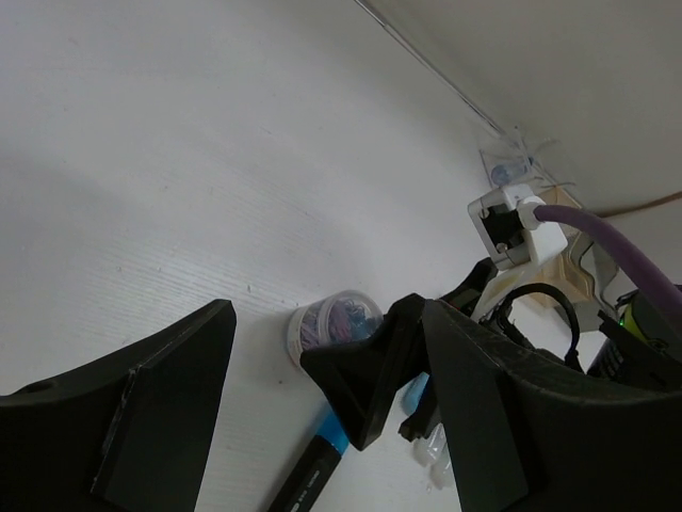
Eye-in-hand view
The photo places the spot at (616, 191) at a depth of 84 centimeters.
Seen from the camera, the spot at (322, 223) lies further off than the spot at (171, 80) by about 6 centimeters.
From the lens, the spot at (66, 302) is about 24 centimeters away.
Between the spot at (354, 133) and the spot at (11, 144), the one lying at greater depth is the spot at (354, 133).
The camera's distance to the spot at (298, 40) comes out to 44 centimeters.
